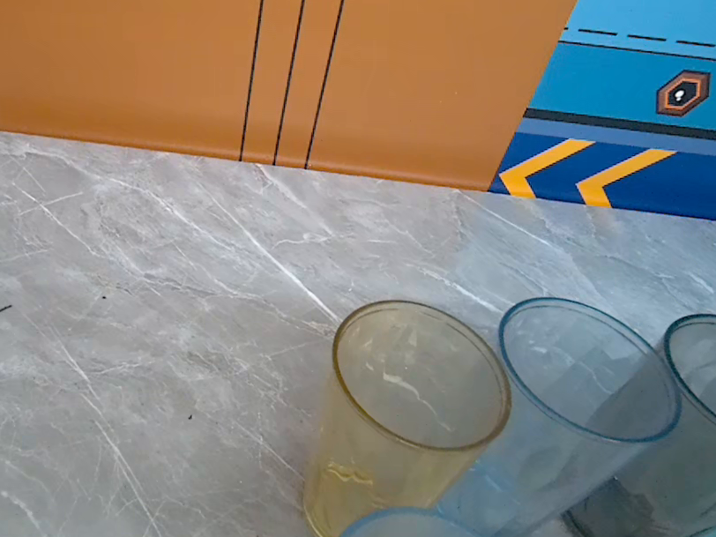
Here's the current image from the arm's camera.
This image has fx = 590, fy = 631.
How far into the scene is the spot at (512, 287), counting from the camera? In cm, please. ~58.5 cm
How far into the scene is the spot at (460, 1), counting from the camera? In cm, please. ~58.1 cm
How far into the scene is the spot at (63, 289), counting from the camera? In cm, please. ~44.3 cm
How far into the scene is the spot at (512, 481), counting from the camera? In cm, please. ~34.2 cm
